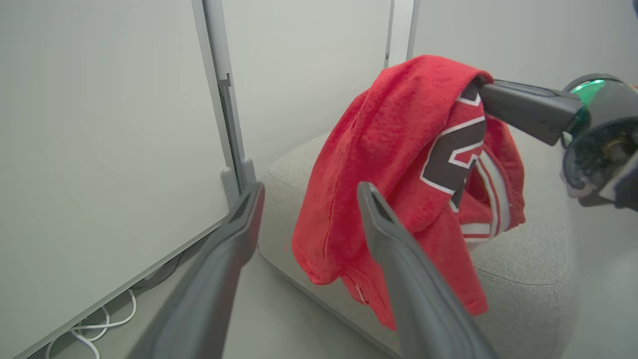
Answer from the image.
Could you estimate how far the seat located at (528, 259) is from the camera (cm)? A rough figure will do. 29 cm, roughly.
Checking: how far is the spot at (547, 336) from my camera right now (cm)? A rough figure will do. The depth is 26 cm.
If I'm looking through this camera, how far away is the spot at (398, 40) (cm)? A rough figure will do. I'd estimate 136 cm.
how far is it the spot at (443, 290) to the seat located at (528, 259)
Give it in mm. Around 335 mm, point to point.
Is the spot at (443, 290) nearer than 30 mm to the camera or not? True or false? false
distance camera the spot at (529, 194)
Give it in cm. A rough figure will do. Somewhere near 39 cm.
